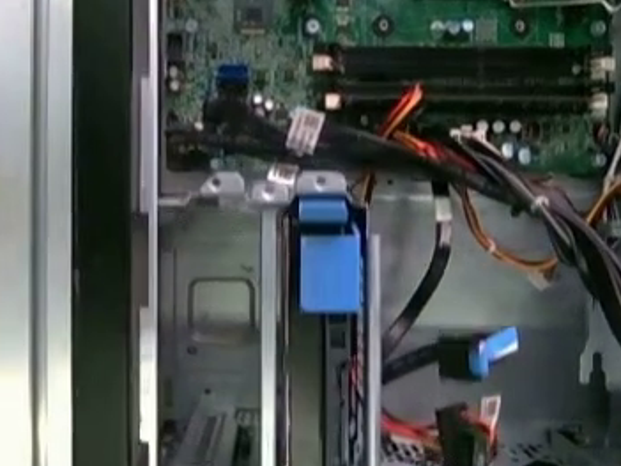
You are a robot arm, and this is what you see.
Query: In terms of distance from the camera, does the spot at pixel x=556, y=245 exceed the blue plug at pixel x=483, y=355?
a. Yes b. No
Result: a. Yes
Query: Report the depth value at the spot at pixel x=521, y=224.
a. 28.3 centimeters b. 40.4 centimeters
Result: b. 40.4 centimeters
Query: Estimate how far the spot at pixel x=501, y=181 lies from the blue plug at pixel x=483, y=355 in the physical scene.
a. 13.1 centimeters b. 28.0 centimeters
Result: a. 13.1 centimeters
